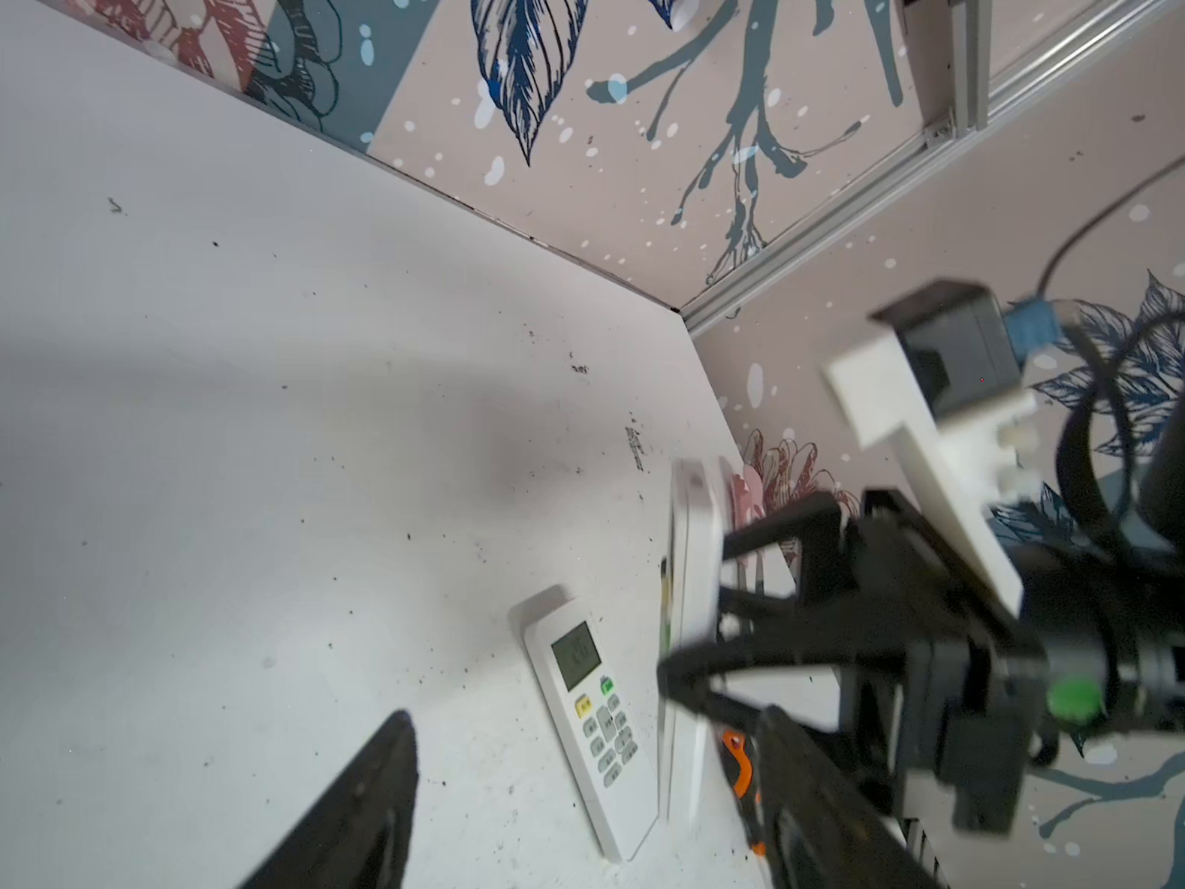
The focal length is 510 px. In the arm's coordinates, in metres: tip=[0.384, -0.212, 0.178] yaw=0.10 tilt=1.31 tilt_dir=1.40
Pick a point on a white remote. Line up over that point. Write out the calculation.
White remote: pixel (595, 721)
Spot straight below the gripper: (243, 829)
Error right in the picture ≈ 0.167 m
Error up in the picture ≈ 0.061 m
Picture right, in the arm's axes = (cos(yaw), sin(yaw)) = (cos(0.10), sin(0.10)) = (0.995, 0.100)
Picture up, in the arm's axes = (-sin(yaw), cos(yaw)) = (-0.100, 0.995)
Move = error right × picture right + error up × picture up = 0.167 × (0.995, 0.100) + 0.061 × (-0.100, 0.995) = (0.160, 0.077) m
Target = tip + move = (0.384, -0.212) + (0.160, 0.077) = (0.544, -0.135) m
Distance to move = √(0.160² + 0.077²) = 0.178 m
Already lined up (within 0.02 m)? 0.178 ≥ 0.02, so no
